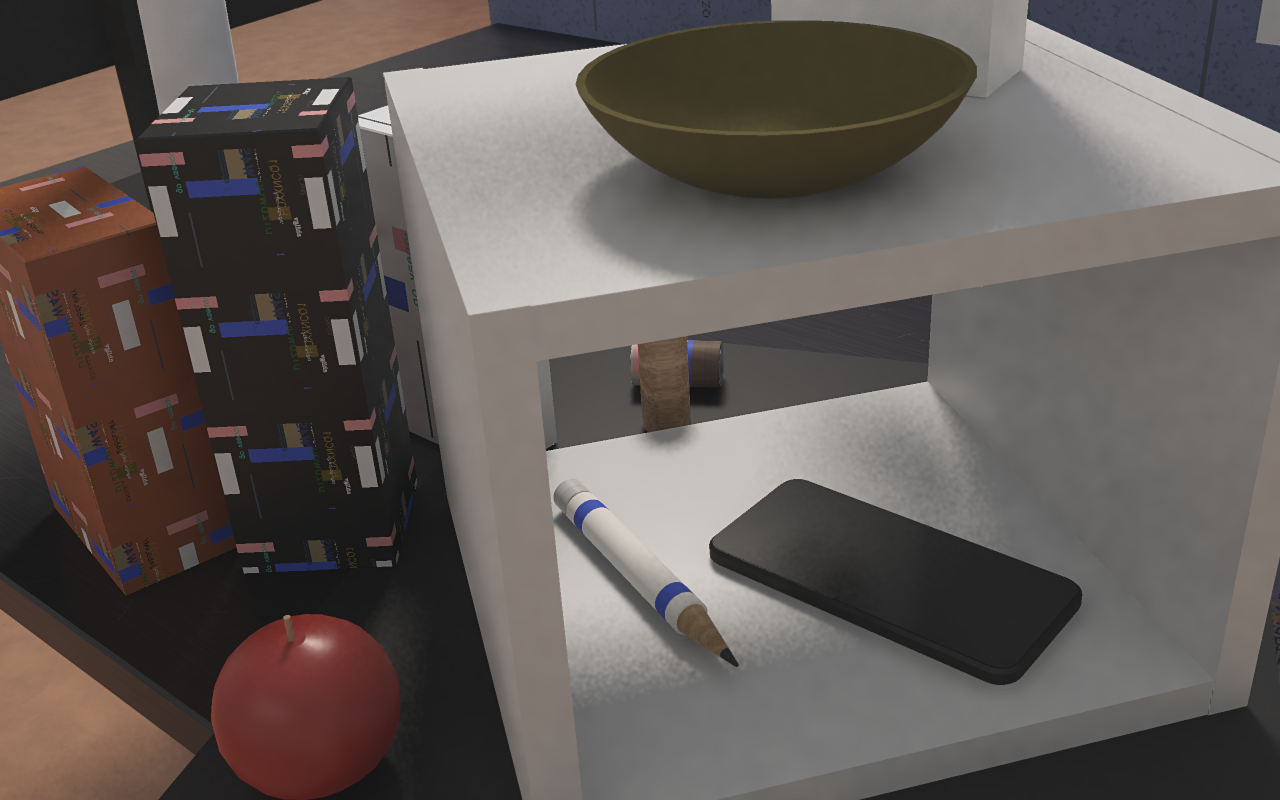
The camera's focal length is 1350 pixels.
Give the 3D distance separating the box at (107,377) and the phone at (900,579). Report lengths in metres. Use a full sentence.
The direct distance between the box at (107,377) and the phone at (900,579) works out to 0.35 m.
Check whether the distance from the camera to the bowl at (776,96) exceeds 0.92 m. True or false?
false
How far into the scene is the phone at (900,579), counting from the camera? Report lengths in metres. Use a full sentence.
In camera coordinates, the phone at (900,579) has a depth of 0.56 m.
what depth is the cylinder at (664,384) at
Report lengths in metres. Use a full sentence.
The cylinder at (664,384) has a depth from the camera of 0.70 m.
